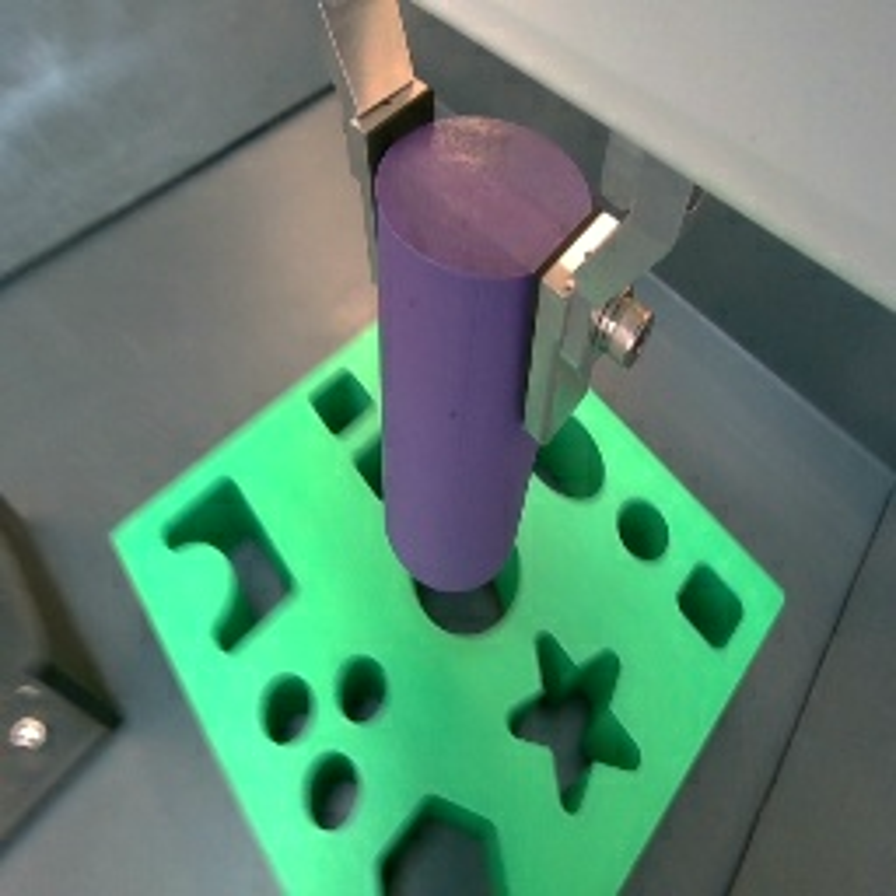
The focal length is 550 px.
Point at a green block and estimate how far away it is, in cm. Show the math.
Location: (313, 666)
Edges: (244, 804), (667, 471)
Apparent size = √((667 - 244)² + (804 - 471)²) = 538 px
True size ≈ 23.1 cm
Depth = focal length · true size / apparent size = 550 · 23.1 / 538 = 23.6 cm
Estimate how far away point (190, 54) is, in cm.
43.0
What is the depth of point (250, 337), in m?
0.376
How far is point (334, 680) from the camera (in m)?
0.232
